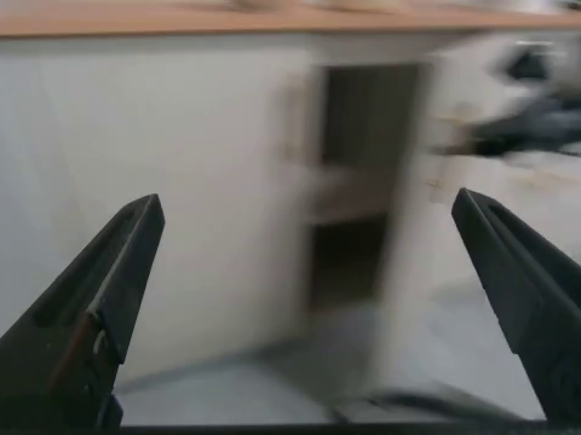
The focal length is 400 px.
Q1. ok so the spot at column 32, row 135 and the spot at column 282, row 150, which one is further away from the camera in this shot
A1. The spot at column 282, row 150.

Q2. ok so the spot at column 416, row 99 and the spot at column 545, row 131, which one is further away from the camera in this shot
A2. The spot at column 416, row 99.

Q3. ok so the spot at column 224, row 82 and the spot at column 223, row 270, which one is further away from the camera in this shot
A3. The spot at column 223, row 270.

